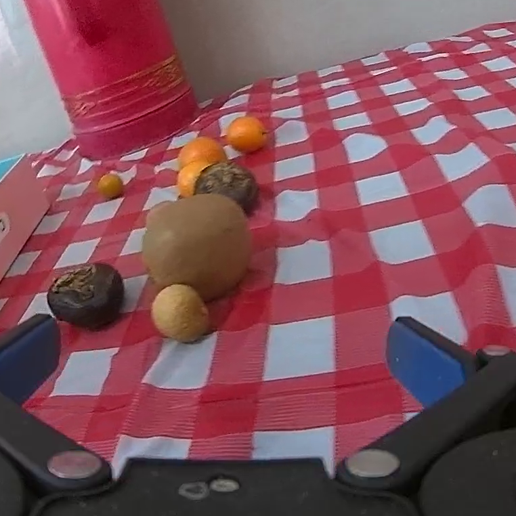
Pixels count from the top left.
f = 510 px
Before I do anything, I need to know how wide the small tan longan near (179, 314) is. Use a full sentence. The small tan longan near (179, 314) has a width of 26mm.
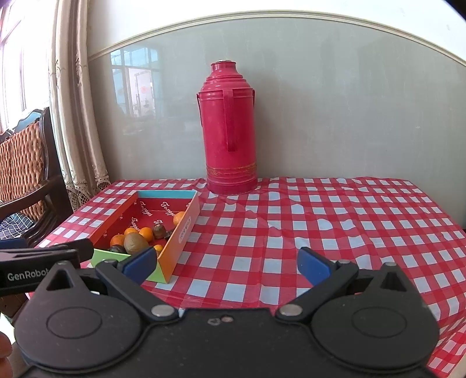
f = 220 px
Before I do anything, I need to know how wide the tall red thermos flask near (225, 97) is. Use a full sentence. The tall red thermos flask near (225, 97) has a width of 135mm.
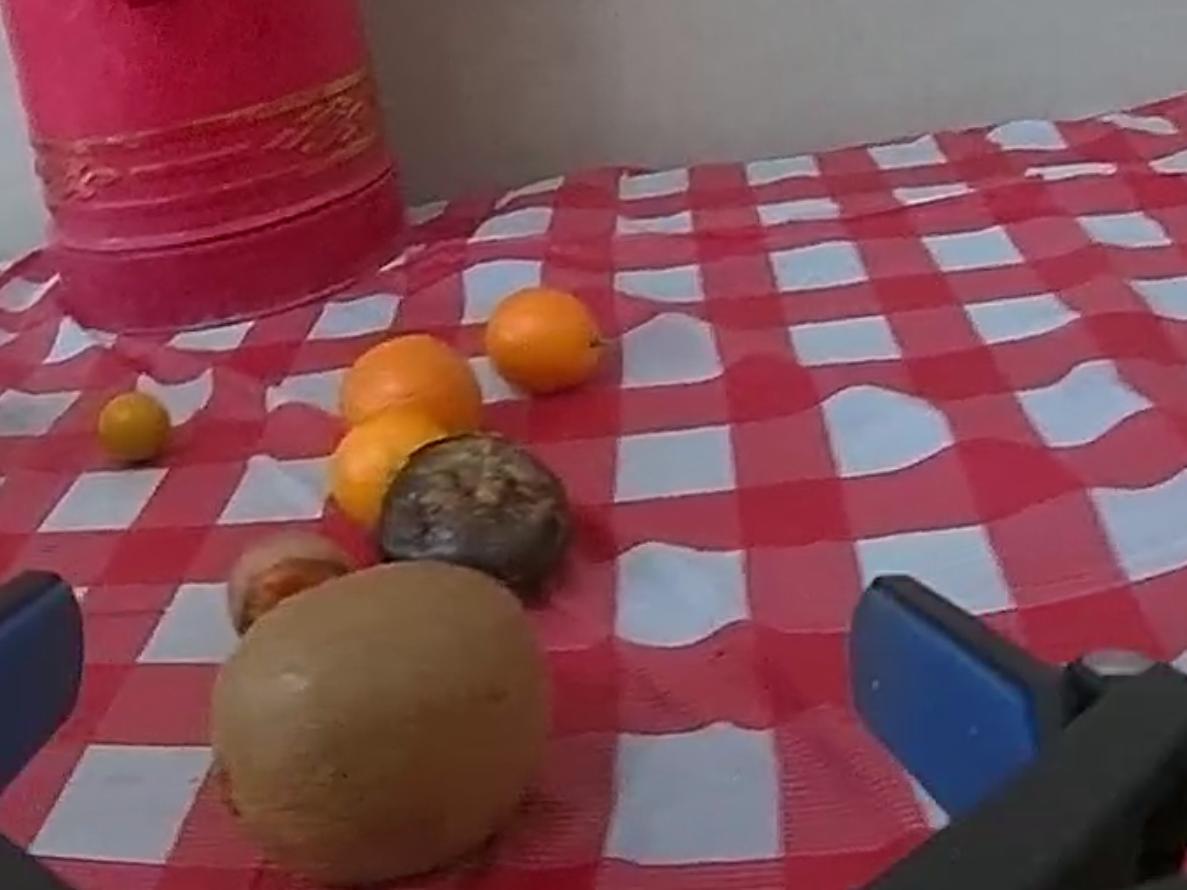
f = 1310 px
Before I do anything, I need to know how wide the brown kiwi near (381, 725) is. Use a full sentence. The brown kiwi near (381, 725) has a width of 55mm.
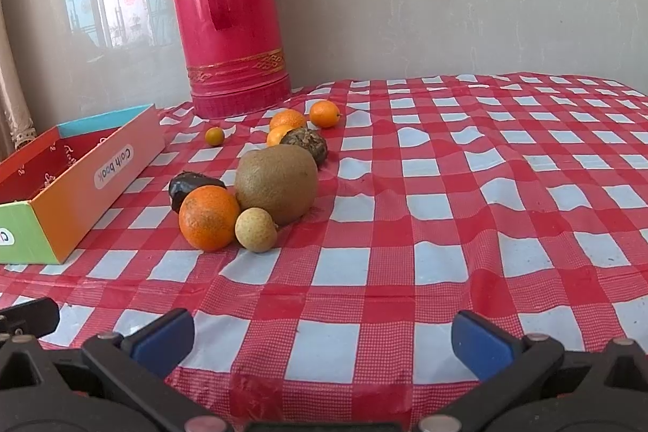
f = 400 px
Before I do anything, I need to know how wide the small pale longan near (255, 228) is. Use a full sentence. The small pale longan near (255, 228) has a width of 24mm.
